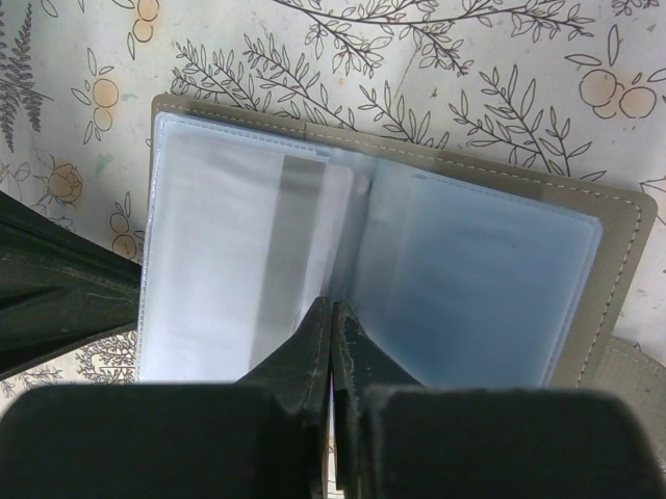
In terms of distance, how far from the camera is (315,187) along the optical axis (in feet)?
0.459

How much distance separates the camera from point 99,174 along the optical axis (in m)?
0.183

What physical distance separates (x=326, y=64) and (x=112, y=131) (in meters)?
0.092

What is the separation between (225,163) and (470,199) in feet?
0.254

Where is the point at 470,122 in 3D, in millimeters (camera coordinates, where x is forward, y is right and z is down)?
(132, 40, -37)

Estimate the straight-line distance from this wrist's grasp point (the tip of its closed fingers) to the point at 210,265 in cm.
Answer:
4.5

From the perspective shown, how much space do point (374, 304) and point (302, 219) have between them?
0.035m

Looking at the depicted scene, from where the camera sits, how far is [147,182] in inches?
6.92

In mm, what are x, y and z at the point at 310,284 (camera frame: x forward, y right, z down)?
(147, -7, 11)

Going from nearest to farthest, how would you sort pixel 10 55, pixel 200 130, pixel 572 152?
pixel 572 152 → pixel 200 130 → pixel 10 55

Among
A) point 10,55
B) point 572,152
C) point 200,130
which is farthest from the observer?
point 10,55

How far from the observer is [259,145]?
0.142 metres

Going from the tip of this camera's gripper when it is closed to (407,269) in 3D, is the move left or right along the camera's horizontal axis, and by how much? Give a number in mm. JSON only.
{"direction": "right", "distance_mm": 23}

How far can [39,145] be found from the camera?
0.192 meters

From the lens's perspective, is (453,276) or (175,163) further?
(175,163)

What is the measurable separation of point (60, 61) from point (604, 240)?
0.206m

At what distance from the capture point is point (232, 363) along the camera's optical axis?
161 millimetres

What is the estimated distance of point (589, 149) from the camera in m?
0.122

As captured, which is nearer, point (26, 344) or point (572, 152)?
point (572, 152)

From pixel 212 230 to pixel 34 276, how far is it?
5.7cm

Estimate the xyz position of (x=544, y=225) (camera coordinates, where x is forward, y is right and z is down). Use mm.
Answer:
(117, 55, -6)

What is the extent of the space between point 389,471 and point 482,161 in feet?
0.373

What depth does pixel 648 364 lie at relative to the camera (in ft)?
0.411

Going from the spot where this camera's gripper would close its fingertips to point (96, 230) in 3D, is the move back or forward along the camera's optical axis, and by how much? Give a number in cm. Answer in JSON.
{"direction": "forward", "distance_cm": 4.0}

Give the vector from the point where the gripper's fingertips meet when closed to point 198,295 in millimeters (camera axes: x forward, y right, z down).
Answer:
(9, -47, -4)

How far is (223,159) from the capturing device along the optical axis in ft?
0.479

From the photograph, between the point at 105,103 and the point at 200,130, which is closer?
the point at 200,130
